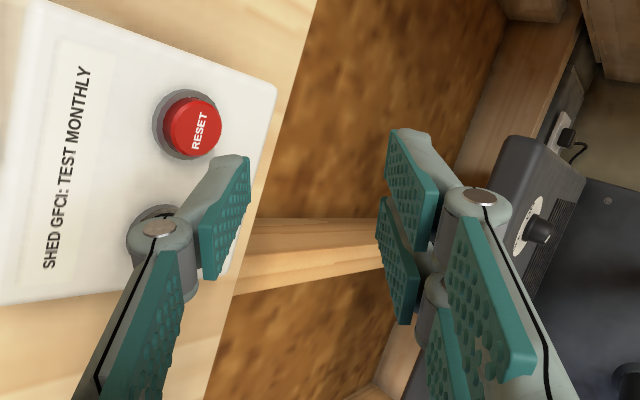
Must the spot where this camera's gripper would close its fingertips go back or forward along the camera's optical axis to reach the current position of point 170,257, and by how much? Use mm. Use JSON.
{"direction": "back", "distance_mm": 43}

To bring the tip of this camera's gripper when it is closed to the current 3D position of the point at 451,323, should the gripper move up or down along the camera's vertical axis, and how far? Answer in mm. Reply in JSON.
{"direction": "down", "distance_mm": 27}

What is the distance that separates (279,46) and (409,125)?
41.7cm

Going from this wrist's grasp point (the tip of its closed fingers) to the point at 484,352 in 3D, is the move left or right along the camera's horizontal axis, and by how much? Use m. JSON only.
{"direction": "right", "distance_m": 0.027}

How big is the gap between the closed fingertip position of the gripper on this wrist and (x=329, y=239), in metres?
0.33

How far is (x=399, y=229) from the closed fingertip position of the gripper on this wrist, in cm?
2.8

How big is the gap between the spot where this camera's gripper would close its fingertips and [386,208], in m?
0.03

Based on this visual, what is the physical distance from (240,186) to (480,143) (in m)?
0.75

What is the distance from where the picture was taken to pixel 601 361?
68.1 cm

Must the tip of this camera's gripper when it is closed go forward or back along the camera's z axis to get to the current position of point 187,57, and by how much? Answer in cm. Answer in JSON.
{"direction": "forward", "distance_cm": 3.2}

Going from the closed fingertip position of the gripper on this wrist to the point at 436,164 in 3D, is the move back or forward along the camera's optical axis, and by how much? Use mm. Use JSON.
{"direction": "back", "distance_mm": 23}

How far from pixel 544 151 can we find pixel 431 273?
340 millimetres

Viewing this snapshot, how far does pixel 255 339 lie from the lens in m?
0.53

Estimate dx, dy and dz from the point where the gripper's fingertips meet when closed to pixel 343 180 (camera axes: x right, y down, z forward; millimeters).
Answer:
(34, -29, 420)

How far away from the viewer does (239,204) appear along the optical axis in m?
0.13

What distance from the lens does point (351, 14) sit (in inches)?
17.57

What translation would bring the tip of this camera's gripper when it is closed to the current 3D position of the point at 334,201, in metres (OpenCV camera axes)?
(0.022, 0.000, 0.422)

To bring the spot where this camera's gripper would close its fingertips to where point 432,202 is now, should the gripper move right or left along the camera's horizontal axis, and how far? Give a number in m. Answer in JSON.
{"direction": "right", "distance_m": 0.029}

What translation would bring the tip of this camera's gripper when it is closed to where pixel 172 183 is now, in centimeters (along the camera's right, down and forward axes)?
(-6.4, -0.9, 4.6)

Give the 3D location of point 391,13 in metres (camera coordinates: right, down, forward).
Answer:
(0.090, -0.235, 0.497)
